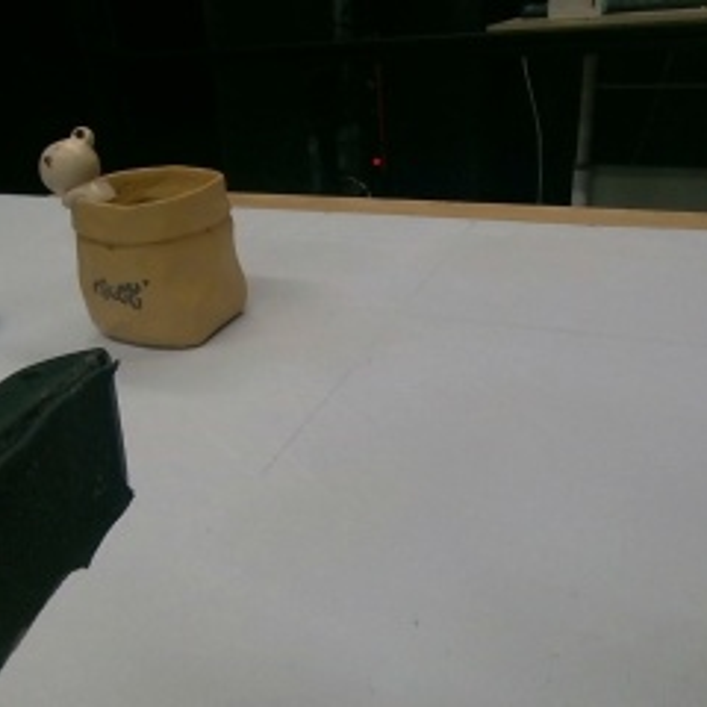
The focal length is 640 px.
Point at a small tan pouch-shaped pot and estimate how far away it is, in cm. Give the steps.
Position in the image: (157, 257)
Edge pixels: (77, 272), (234, 245)
Apparent size = sqrt((234 - 77)^2 + (272 - 245)^2) = 159 px
Physical size ≈ 8.0 cm
Depth = focal length * physical size / apparent size = 640 * 8.0 / 159 = 32.2 cm
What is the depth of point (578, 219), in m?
0.492
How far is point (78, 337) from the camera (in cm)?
35.2
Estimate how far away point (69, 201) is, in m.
0.305
